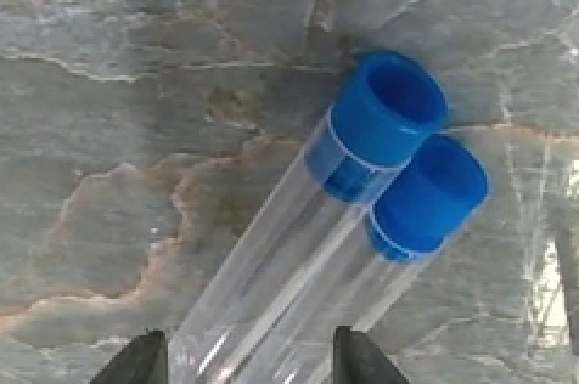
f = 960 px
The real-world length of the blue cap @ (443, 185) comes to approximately 1.9 centimetres.
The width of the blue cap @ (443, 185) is 1.1 centimetres.
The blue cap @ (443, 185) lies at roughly 13.0 centimetres from the camera.
